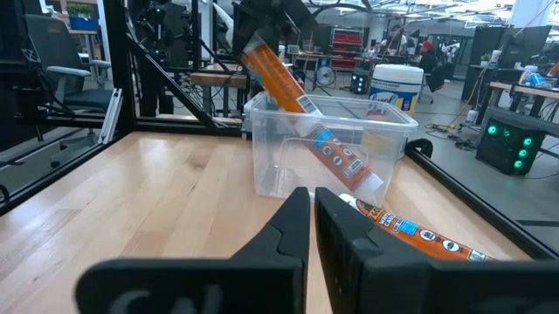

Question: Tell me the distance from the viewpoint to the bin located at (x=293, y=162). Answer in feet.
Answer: 1.4 feet

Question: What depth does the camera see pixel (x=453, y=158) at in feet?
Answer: 8.5 feet

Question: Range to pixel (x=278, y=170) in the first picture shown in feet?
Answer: 1.5 feet

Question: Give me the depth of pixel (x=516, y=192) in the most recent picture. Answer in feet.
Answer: 6.8 feet

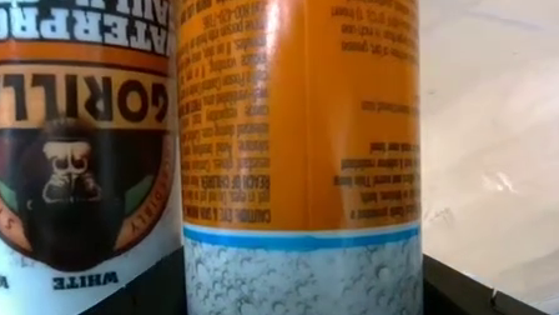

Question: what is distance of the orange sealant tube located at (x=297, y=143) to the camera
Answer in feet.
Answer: 0.2 feet

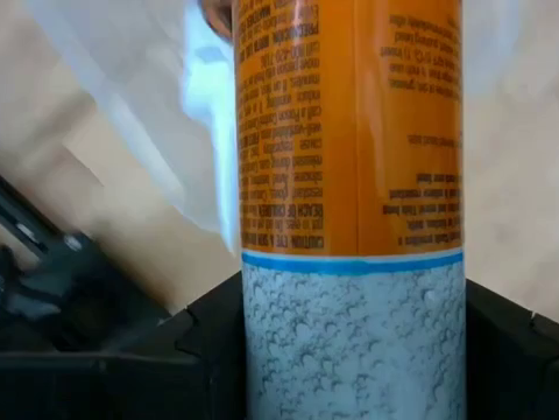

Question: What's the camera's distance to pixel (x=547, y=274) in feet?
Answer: 1.3 feet

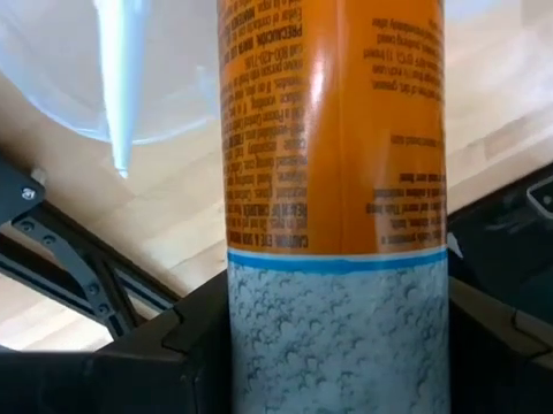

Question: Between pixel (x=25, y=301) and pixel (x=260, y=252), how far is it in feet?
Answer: 1.4 feet

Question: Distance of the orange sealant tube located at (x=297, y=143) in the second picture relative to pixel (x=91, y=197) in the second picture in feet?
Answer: 0.2 feet

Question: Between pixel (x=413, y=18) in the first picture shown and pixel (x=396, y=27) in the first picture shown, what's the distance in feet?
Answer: 0.9 feet

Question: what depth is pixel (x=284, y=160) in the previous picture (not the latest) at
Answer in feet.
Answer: 0.2 feet

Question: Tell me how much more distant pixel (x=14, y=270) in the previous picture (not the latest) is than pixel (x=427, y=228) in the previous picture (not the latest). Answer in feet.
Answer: 0.9 feet

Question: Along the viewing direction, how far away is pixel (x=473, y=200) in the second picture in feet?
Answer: 1.1 feet

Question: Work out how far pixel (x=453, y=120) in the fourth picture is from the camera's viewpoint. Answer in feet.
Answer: 1.3 feet

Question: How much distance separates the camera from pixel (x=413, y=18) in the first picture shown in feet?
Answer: 13.3 feet

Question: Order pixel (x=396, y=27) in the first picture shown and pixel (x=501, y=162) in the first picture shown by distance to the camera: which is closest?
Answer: pixel (x=501, y=162) in the first picture shown

